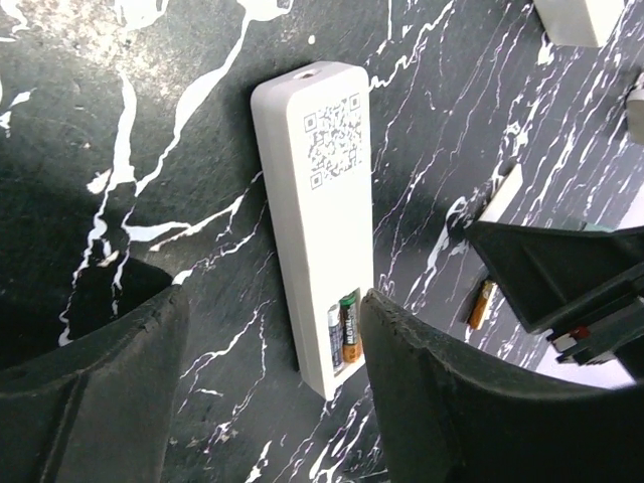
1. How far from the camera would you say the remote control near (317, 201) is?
0.146 meters.
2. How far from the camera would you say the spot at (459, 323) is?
0.363 meters.
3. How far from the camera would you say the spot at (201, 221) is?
0.141 meters.
